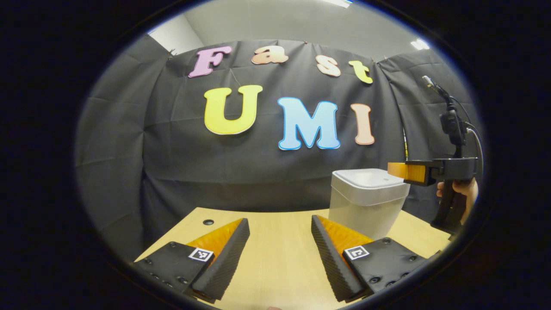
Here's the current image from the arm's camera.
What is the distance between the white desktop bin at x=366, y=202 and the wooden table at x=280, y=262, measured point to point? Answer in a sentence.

The Euclidean distance from the white desktop bin at x=366, y=202 to the wooden table at x=280, y=262 measures 31.9 cm.

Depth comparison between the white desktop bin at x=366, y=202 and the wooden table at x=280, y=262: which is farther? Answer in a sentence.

Seen from the camera, of the white desktop bin at x=366, y=202 and the wooden table at x=280, y=262 the further one is the wooden table.

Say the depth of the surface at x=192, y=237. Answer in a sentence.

From the look of it, the surface at x=192, y=237 is 38.6 cm from the camera.

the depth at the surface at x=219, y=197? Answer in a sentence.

The surface at x=219, y=197 appears at a camera distance of 70.0 cm.

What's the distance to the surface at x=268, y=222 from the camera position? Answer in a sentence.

From the lens, the surface at x=268, y=222 is about 57.3 cm away.

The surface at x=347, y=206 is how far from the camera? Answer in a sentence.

The z-distance from the camera to the surface at x=347, y=206 is 31.0 cm.

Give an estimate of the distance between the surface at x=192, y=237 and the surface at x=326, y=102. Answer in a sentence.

As the crow flies, the surface at x=192, y=237 to the surface at x=326, y=102 is 104.3 cm.

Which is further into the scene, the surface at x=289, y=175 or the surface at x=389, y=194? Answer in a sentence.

Of the surface at x=289, y=175 and the surface at x=389, y=194, the one sitting further away is the surface at x=289, y=175.

